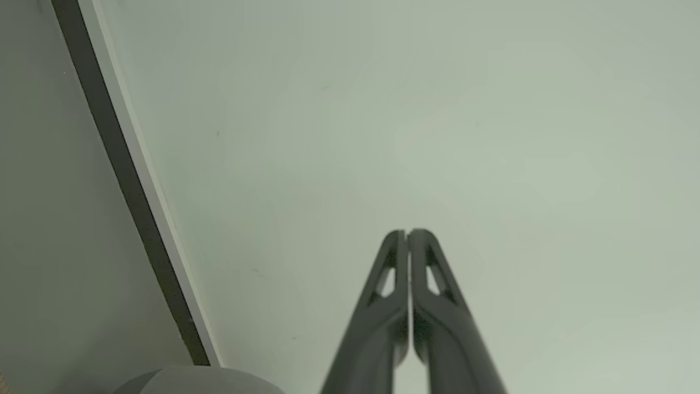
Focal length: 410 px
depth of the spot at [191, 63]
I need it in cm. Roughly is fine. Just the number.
64
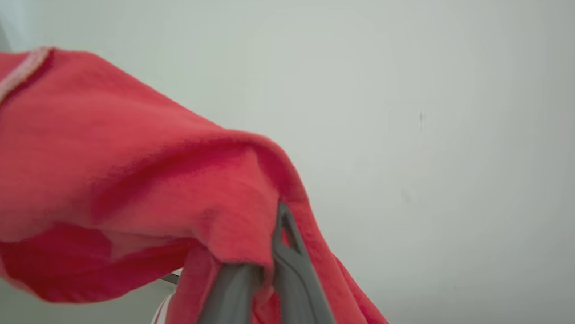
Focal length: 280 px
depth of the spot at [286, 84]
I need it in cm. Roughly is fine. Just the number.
59
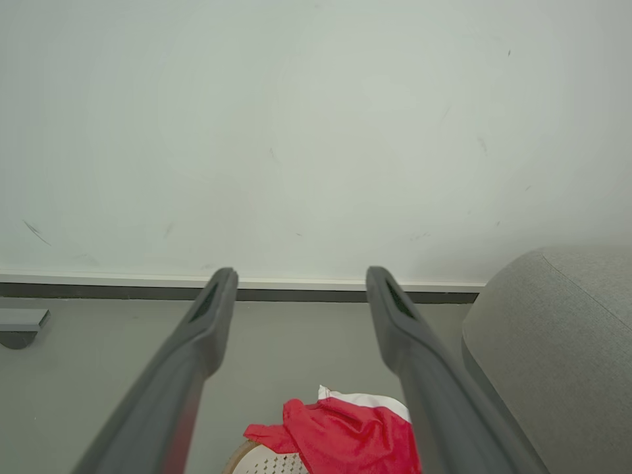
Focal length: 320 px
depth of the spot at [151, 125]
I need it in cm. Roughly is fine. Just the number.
56
